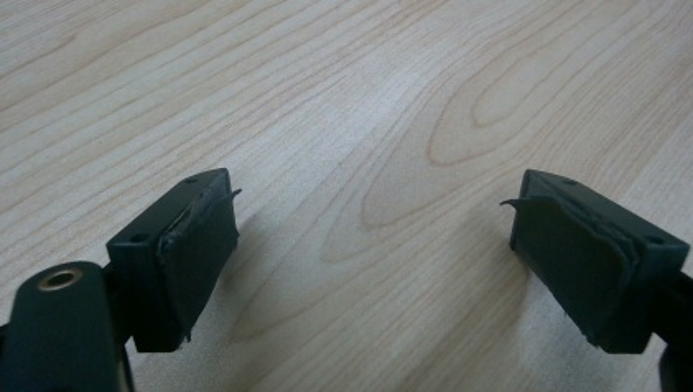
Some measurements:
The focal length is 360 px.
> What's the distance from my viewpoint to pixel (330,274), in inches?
About 4.0 in
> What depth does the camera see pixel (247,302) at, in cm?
About 9.9 cm
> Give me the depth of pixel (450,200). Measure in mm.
About 111 mm
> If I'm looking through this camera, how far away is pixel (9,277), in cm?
About 10.1 cm
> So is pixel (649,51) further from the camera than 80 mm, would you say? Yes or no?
Yes
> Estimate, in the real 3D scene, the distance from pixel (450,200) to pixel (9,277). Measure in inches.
About 5.1 in
